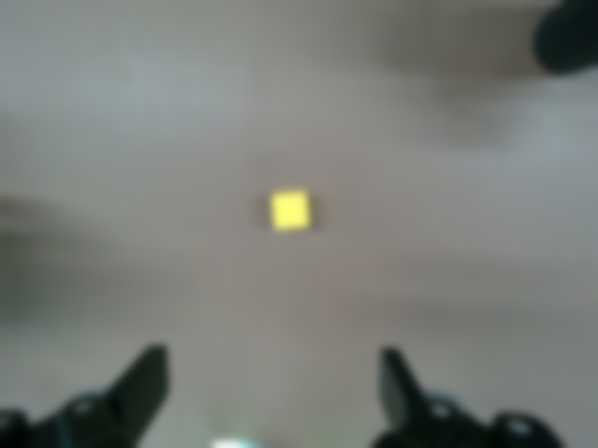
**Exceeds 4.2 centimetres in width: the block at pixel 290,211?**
yep

